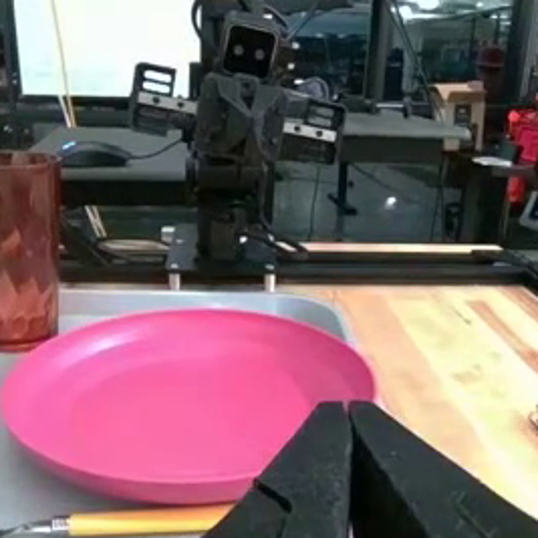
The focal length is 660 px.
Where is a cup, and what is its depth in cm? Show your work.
Location: (7, 248)
Opposite edges: (1, 152), (1, 349)
Apparent size = 349 - 152 = 197 px
Real size ≈ 16.9 cm
Distance from the camera = focal length × real size / apparent size = 660 × 16.9 / 197 = 56.6 cm
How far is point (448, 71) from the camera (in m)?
3.418
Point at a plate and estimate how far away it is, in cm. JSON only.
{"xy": [188, 399], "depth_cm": 49.1}
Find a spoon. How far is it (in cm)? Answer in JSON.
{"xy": [17, 528], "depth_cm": 35.5}
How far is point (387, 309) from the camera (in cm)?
71.4
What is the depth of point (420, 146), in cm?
115.0
